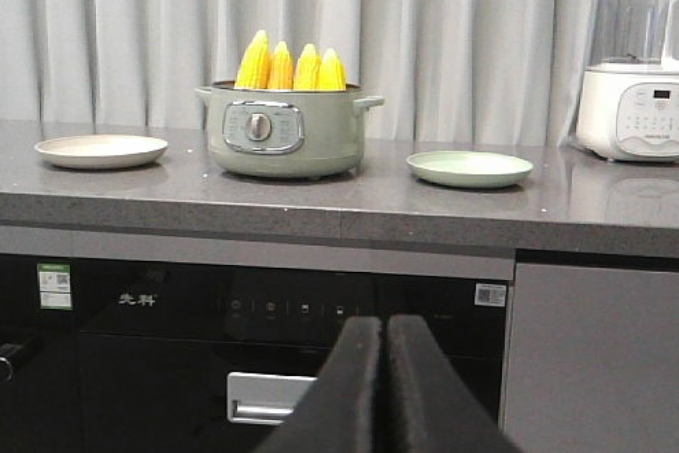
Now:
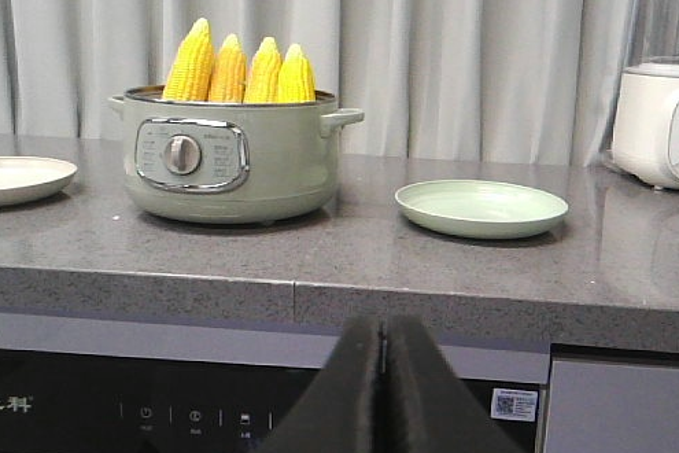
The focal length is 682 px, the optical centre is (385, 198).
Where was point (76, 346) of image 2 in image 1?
[189, 257]
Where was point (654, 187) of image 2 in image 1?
[608, 159]
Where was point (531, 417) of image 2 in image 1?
[502, 304]
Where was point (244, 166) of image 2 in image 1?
[301, 135]
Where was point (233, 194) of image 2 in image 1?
[293, 155]
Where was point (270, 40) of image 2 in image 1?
[312, 45]
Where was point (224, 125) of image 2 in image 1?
[286, 106]
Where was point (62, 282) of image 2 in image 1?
[183, 210]
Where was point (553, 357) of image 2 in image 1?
[517, 261]
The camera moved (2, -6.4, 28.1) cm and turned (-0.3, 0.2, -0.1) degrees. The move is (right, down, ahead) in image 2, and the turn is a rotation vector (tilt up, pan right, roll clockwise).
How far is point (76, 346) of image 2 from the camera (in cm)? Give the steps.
Match in image 1: (189, 257)
Lens distortion: small
With the camera's turn undone = (189, 257) rotated by (0.3, -0.2, 0.1) degrees = (186, 253)
Disparity in x = 186 − 76 = 110 px
Pixels from centre = 186 − 385 = -199 px
Depth = (focal length × move right − pixels from centre × move ahead) ÷ disparity = (682 × 2 − (-199) × 28.1) ÷ 110 = (1364 − (-5591.9)) ÷ 110 = 6955.9 ÷ 110 = 63.2 cm
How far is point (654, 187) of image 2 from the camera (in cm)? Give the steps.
Match in image 1: (608, 159)
Lens distortion: small
With the camera's turn undone = (608, 159) rotated by (0.3, -0.2, 0.1) degrees = (606, 156)
Disparity in x = 606 − 654 = -48 px
Pixels from centre = 606 − 385 = 221 px
Depth = (focal length × move right − pixels from centre × move ahead) ÷ disparity = (682 × 2 − 221 × 28.1) ÷ (-48) = (1364 − 6210.1) ÷ (-48) = -4846.1 ÷ (-48) = 101.0 cm
